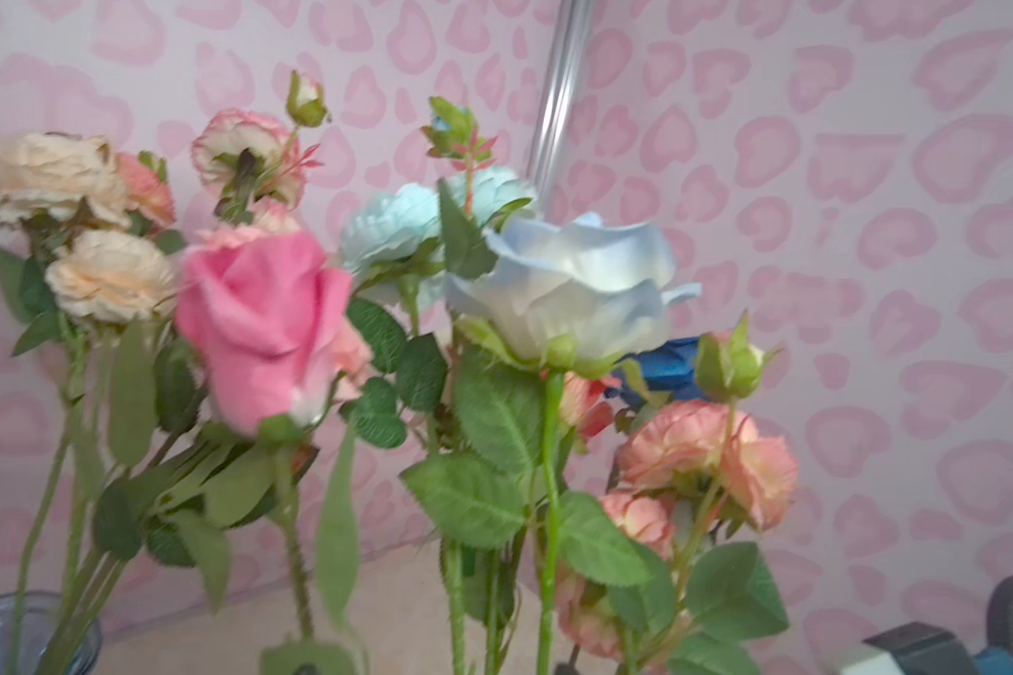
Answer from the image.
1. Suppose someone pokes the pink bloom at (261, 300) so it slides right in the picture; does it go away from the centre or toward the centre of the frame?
toward the centre
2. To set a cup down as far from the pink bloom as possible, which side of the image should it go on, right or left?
right
